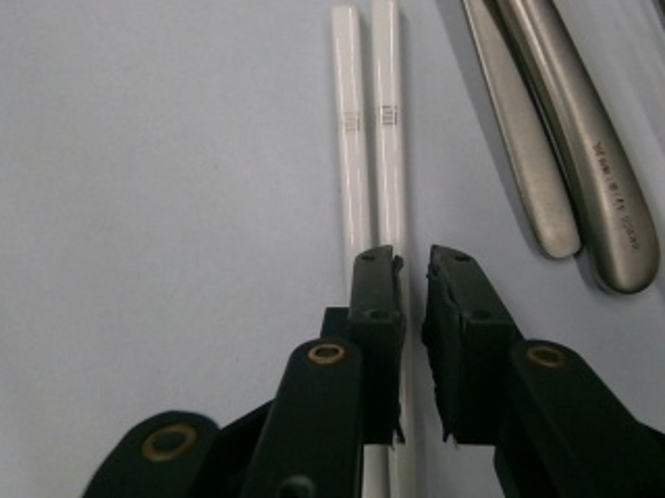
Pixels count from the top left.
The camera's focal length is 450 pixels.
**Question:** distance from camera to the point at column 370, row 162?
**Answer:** 11.5 cm.

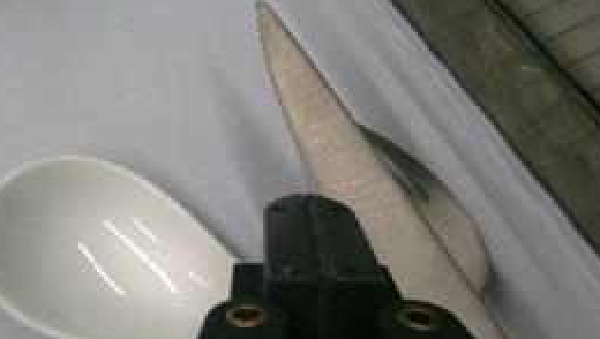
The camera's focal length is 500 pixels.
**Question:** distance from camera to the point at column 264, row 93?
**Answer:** 14.9 cm.

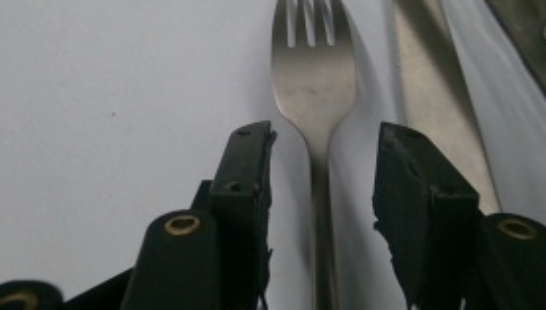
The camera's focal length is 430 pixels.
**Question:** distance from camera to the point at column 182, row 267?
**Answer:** 6.2 cm.

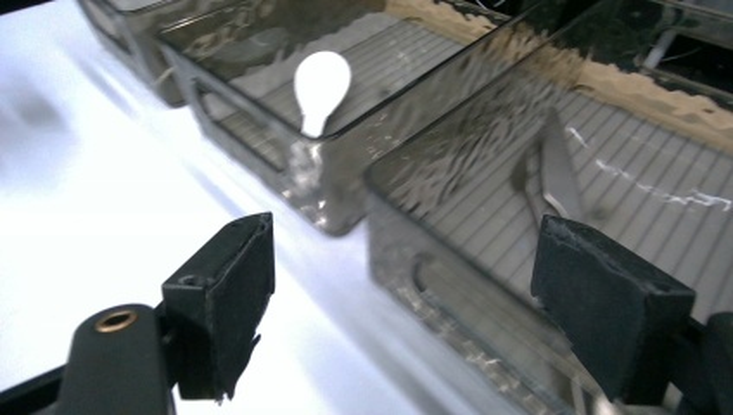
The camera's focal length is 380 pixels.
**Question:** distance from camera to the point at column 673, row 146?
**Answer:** 26.4 cm.

